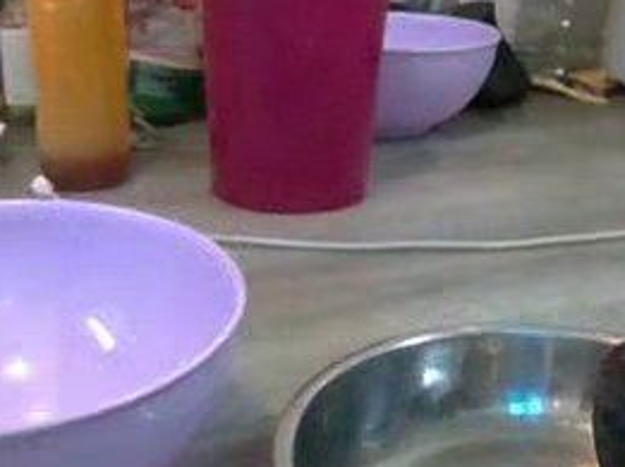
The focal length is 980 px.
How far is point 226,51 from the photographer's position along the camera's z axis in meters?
0.47

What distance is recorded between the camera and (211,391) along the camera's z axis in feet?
0.78

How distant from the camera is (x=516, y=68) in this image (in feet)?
2.32

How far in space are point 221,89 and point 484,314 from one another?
0.585 feet

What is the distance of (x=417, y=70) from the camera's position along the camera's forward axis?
0.58 metres

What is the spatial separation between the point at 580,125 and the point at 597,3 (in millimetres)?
170

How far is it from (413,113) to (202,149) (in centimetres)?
13.1

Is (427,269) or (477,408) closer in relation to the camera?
(477,408)

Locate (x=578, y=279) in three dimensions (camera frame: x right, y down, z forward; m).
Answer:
(0.114, 0.020, 0.431)

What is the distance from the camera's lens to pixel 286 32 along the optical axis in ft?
1.50

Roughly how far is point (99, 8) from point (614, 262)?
27.4 cm

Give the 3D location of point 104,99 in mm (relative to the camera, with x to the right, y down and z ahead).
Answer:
(-108, -69, 499)

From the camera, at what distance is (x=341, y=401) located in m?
0.28

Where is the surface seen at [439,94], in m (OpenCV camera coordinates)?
(0.075, -0.082, 0.601)

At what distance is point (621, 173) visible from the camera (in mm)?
570

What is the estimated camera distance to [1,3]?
0.61 meters

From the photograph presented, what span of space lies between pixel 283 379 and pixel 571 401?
0.09 m

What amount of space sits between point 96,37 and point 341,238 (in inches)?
6.33

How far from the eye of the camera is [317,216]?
0.49m
